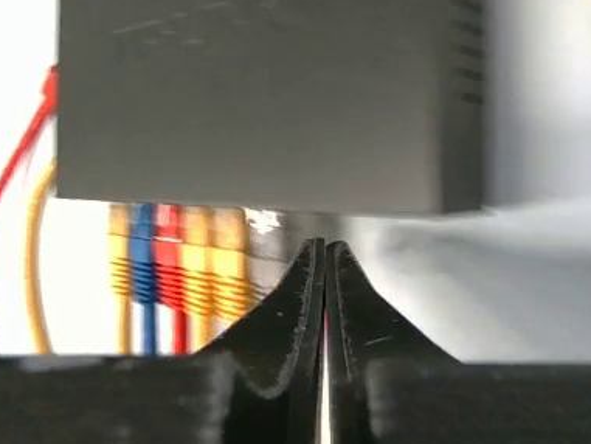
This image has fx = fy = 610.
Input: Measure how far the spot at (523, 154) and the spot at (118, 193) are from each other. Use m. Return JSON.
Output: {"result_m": 0.123}
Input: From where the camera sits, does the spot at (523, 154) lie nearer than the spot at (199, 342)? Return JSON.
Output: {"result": true}
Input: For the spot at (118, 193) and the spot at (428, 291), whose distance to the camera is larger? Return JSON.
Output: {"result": "spot at (118, 193)"}
